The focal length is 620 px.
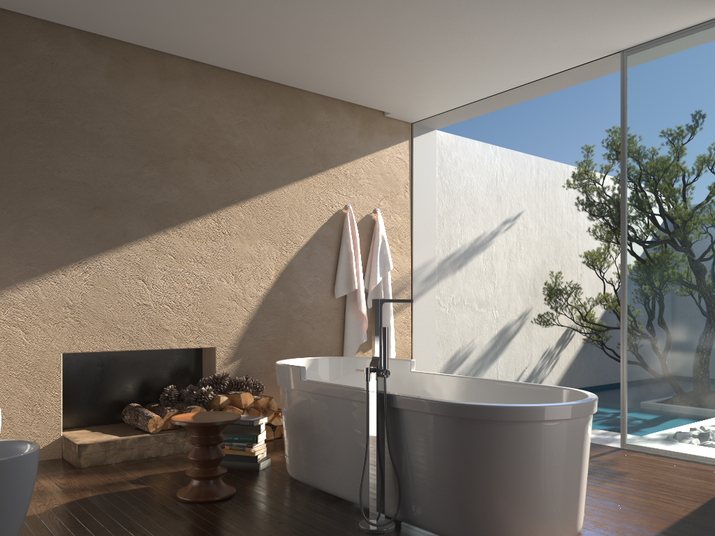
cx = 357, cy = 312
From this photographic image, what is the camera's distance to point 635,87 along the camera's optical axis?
459 cm

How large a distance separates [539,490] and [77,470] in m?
2.94

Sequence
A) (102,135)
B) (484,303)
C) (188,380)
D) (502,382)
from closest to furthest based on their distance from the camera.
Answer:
(502,382)
(102,135)
(188,380)
(484,303)

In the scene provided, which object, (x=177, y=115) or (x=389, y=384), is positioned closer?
(x=389, y=384)

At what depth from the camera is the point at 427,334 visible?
6.58 m

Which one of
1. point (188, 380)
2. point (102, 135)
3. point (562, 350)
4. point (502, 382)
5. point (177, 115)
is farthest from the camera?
point (562, 350)

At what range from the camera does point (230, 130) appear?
514 cm

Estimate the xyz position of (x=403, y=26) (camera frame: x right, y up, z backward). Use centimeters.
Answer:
(32, 197, -425)

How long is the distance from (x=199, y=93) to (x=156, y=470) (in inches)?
116

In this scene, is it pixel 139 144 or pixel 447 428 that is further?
pixel 139 144

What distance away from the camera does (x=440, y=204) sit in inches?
264

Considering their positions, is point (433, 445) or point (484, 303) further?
point (484, 303)

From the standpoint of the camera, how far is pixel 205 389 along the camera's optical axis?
4.90 metres

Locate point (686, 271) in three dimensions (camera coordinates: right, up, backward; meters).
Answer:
(2.29, 0.29, -4.30)

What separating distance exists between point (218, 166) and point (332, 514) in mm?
3120

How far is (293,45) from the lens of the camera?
4565mm

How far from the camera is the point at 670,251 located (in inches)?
173

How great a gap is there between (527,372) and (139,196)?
509 cm

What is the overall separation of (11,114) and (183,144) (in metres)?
1.20

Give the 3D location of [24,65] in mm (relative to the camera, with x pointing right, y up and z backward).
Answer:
(-2258, 1673, -4183)

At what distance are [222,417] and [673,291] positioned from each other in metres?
3.22

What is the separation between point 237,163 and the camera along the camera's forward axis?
518 centimetres

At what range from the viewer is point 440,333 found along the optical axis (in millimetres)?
6712
